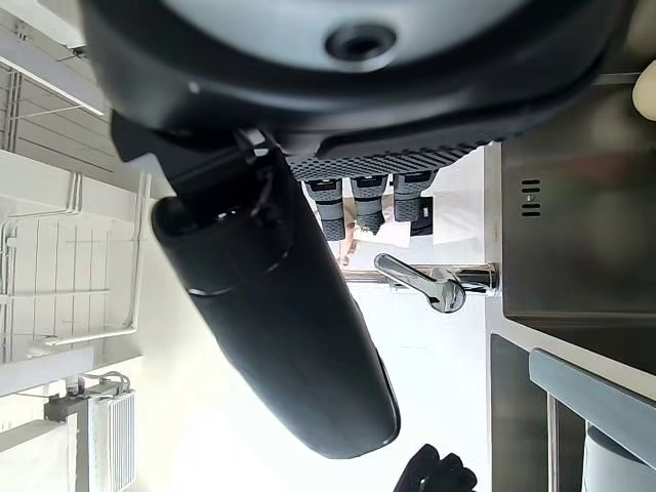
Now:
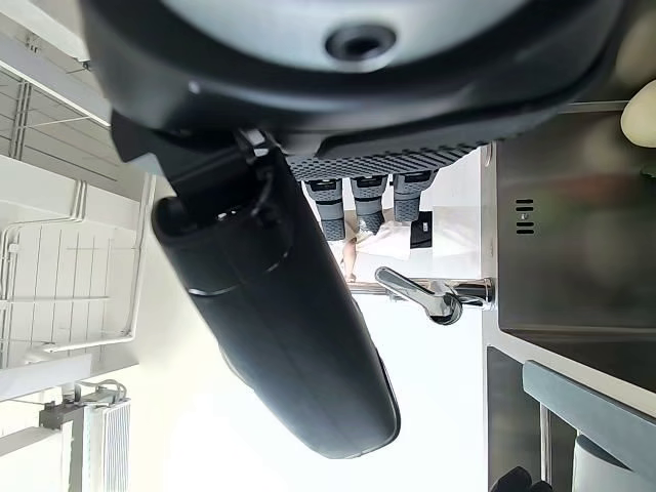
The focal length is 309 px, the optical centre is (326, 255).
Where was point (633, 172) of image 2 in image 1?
[644, 149]
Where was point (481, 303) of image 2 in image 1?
[484, 290]
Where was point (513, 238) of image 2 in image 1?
[518, 221]
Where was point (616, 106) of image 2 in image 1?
[626, 80]
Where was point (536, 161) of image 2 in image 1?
[543, 140]
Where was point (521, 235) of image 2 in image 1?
[527, 217]
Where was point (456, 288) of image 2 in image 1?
[459, 274]
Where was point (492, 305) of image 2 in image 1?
[496, 292]
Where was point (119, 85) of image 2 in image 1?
on the gripper
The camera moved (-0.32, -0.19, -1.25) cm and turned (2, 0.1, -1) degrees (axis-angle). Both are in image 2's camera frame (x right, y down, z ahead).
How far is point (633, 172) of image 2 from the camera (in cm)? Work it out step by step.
Same point in image 1: (644, 149)
Lens distortion: small
Corrected for the turn = (644, 149) rotated by (-2, -0.1, 1) degrees = (641, 167)
Disparity in x = 641 - 633 = 8 px, too small to triangulate
Depth ≈ 33.7 cm
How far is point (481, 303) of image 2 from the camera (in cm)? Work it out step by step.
Same point in image 1: (484, 290)
Lens distortion: small
Corrected for the turn = (484, 290) rotated by (-2, -0.1, 1) degrees = (483, 304)
Disparity in x = 483 - 481 = 2 px, too small to triangulate
Depth ≈ 39.8 cm
